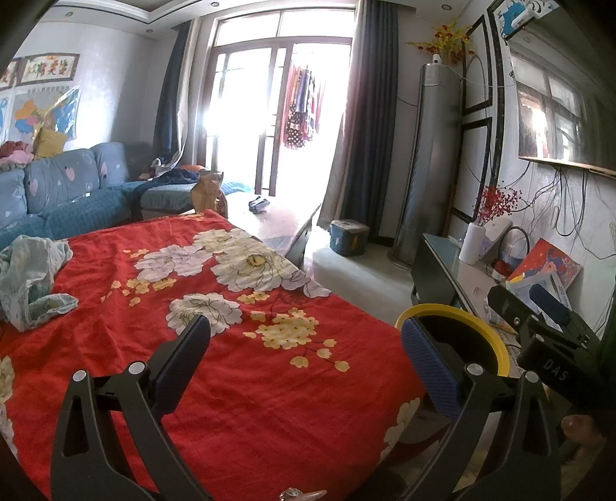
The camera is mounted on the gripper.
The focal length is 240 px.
* **the spot at pixel (308, 123) observed depth:** 2.6 meters
* **distance camera to the spot at pixel (340, 98):** 2.3 meters
* **dist the spot at pixel (342, 165) to the spot at pixel (308, 123):** 1.1 meters
* **shallower of the spot at pixel (265, 118) and the spot at pixel (229, 286):** the spot at pixel (229, 286)
* **range the spot at pixel (191, 216) to the spot at pixel (396, 152):** 1.9 meters
* **depth reading for the spot at pixel (191, 216):** 0.7 meters
* **viewer distance to the spot at pixel (396, 152):** 1.9 meters
* **the spot at pixel (229, 286)–the spot at pixel (340, 98) distance:** 2.8 meters
